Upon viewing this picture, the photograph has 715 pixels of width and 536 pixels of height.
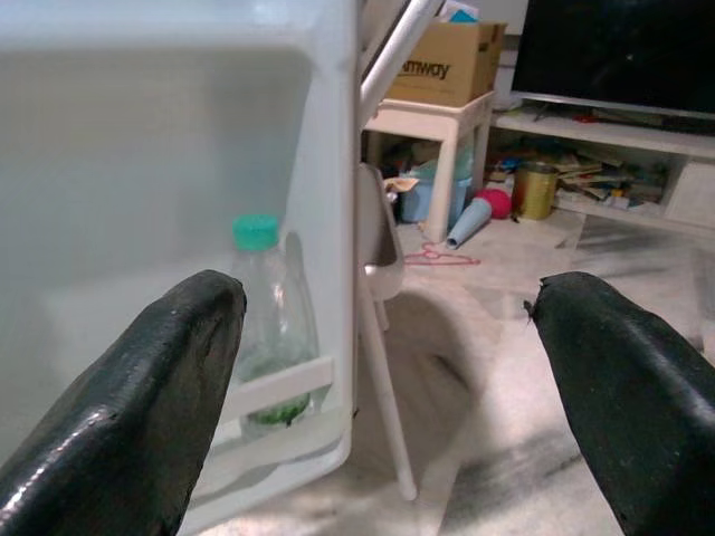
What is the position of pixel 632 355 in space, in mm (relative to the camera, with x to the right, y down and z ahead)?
(42, 14, 69)

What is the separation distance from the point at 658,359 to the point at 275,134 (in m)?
0.257

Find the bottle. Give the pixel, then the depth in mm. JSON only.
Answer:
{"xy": [268, 323], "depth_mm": 377}

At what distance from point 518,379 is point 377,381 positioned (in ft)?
1.571

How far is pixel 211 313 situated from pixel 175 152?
0.779 ft

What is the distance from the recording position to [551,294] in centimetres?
9.5

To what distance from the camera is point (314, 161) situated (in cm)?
28.0

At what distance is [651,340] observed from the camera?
2.70 inches

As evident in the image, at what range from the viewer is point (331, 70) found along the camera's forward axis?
24.3 centimetres

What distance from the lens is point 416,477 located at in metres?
0.753

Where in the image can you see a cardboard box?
(448, 67)

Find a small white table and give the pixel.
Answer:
(430, 123)

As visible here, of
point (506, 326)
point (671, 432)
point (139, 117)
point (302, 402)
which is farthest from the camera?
point (506, 326)

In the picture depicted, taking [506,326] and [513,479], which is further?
[506,326]

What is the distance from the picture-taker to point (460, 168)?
1.432 m

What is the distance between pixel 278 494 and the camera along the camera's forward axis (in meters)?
0.367

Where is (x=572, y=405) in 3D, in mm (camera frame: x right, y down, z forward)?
(41, 27, 85)

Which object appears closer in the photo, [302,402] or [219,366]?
[219,366]

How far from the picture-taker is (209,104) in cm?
26.5

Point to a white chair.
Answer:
(375, 235)
